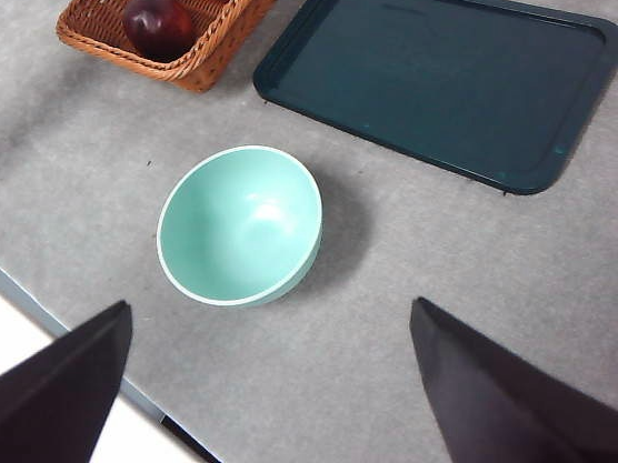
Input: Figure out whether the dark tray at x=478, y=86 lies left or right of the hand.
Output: right
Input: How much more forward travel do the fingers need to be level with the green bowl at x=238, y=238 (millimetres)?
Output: About 251 mm.
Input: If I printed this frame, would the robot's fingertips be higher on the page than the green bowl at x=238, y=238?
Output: No.
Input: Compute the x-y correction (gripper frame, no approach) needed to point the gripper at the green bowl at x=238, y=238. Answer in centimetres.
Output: You'd move 2.6 cm to the left and 10.2 cm down.
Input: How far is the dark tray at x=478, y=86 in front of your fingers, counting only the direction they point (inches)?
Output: Looks like 11.6 in.
